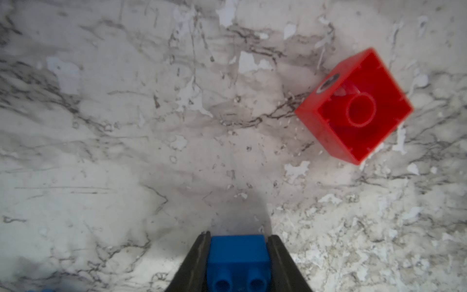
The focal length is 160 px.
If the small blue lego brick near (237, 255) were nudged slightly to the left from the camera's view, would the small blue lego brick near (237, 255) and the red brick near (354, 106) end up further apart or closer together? further apart
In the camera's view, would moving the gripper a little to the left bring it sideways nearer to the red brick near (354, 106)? no
